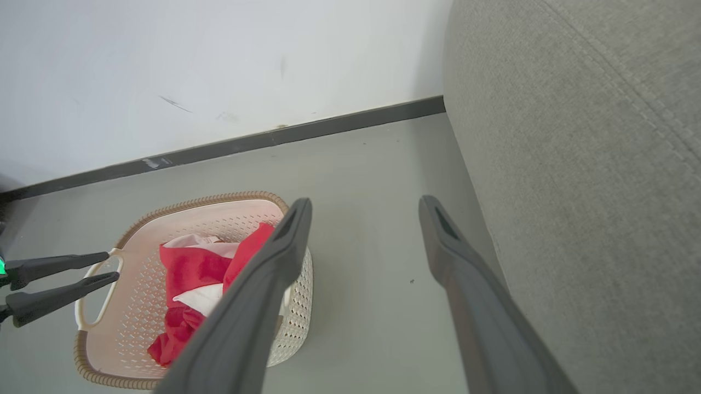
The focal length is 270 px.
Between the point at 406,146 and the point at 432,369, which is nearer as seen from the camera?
the point at 432,369

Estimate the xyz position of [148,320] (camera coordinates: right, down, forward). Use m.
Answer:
(-0.318, 0.201, 0.409)

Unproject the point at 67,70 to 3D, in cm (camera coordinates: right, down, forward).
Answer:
(-54.4, -23.4, 48.4)

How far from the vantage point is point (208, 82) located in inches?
20.55

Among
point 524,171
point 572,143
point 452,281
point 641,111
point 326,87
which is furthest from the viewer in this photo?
point 326,87

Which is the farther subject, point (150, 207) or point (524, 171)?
point (150, 207)

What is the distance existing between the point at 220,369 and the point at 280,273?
0.030m

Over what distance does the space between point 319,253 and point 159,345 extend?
0.279 metres

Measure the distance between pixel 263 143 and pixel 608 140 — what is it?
64.1cm

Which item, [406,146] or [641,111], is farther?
[406,146]

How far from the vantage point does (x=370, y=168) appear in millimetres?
567

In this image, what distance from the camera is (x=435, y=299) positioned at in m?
0.403

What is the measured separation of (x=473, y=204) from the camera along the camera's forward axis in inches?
18.51

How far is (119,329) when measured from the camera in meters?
0.365

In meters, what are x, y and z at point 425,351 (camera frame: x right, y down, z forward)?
(0.103, 0.220, 0.368)

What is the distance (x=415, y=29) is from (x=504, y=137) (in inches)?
12.24

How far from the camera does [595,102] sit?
148 mm

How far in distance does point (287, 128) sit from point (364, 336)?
463mm

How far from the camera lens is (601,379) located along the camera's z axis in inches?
5.71

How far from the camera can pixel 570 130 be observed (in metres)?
0.162

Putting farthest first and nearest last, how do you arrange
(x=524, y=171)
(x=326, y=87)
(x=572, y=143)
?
(x=326, y=87) > (x=524, y=171) > (x=572, y=143)

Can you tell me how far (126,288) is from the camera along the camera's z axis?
390mm

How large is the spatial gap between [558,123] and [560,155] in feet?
0.067
